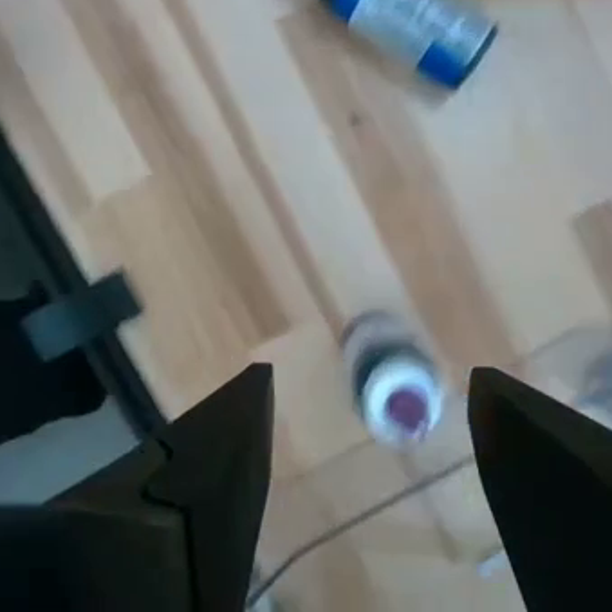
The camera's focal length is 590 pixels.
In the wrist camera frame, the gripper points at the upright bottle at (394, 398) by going down.
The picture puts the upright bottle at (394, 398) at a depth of 21.0 centimeters.
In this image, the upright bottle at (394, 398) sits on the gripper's right.
